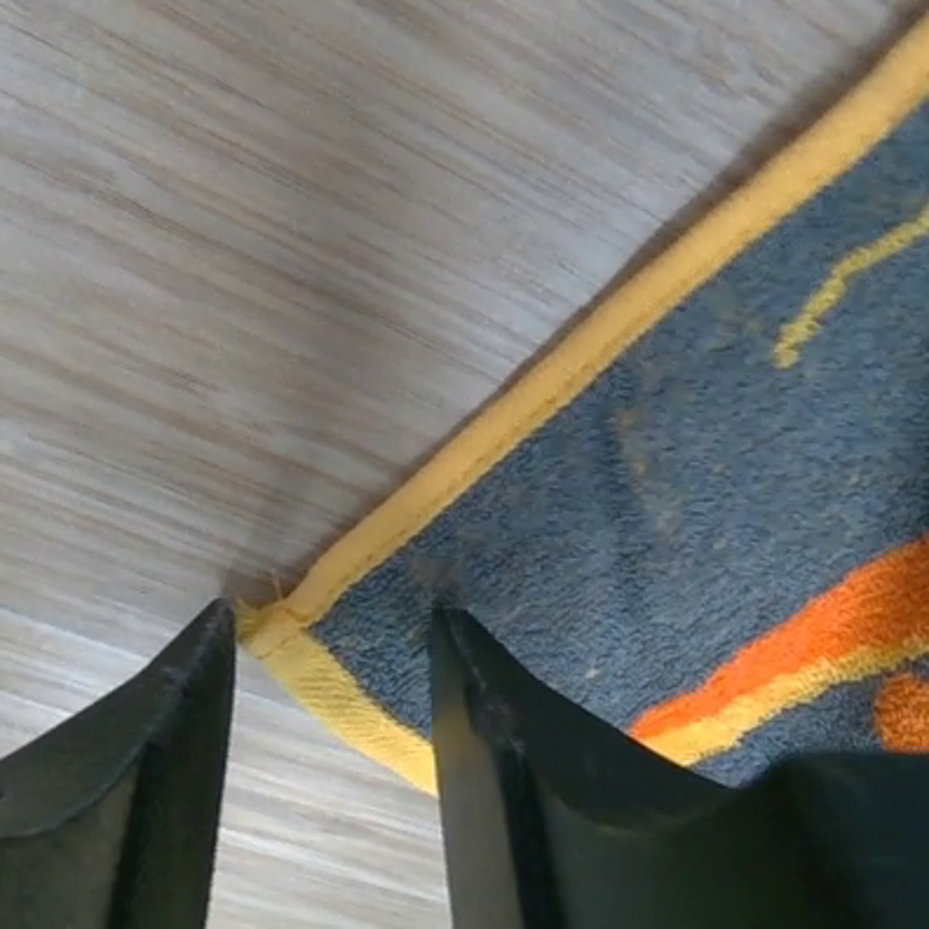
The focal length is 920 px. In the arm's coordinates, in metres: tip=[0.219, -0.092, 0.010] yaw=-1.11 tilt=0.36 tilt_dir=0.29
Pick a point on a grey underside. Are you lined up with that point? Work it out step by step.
Grey underside: at (733, 489)
Where the gripper would land: (337, 618)
Gap right in the image ≈ 0.061 m
Gap up in the image ≈ 0.024 m
Image right, in the arm's axes = (cos(yaw), sin(yaw)) = (cos(-1.11), sin(-1.11)) = (0.445, -0.896)
Image up, in the arm's axes = (-sin(yaw), cos(yaw)) = (0.896, 0.445)
Move = gap right × image right + gap up × image up = 0.061 × (0.445, -0.896) + 0.024 × (0.896, 0.445) = (0.049, -0.044) m
Target = tip + move = (0.219, -0.092) + (0.049, -0.044) = (0.268, -0.136) m
Distance to move = √(0.049² + (-0.044)²) = 0.066 m
Lined up (within 0.02 m)? 0.066 ≥ 0.02, so no
